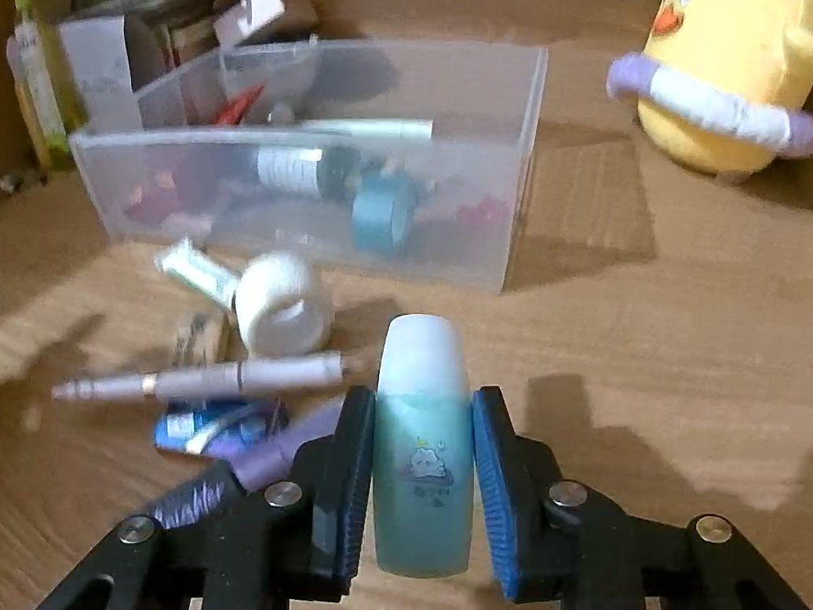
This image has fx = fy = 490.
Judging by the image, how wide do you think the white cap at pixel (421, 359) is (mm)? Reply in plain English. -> Maybe 21 mm.
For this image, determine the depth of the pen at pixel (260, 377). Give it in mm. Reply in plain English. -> It's roughly 169 mm from the lens.
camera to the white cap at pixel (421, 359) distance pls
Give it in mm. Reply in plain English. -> I'd say 123 mm.
